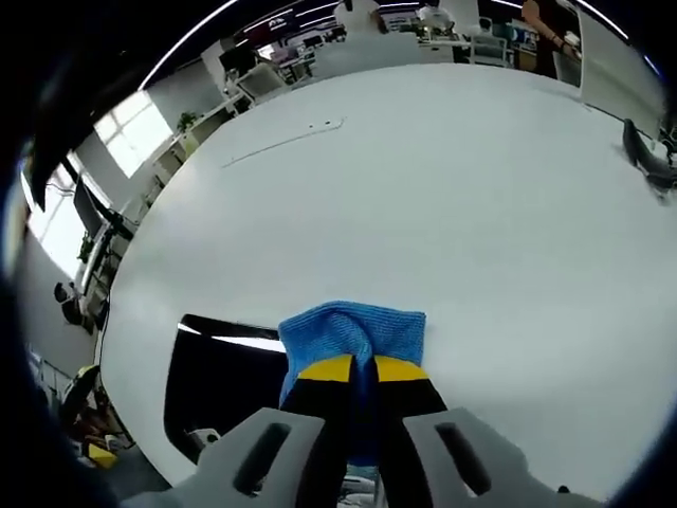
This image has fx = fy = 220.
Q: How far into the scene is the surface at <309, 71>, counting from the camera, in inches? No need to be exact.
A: 77 in.
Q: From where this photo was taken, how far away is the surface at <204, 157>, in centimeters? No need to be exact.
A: 56 cm.
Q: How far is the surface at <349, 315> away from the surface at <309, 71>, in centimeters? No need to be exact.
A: 297 cm.
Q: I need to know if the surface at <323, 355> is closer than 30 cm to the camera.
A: Yes.
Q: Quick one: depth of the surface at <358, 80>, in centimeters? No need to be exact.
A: 55 cm.
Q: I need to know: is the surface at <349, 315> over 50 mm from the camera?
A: Yes.
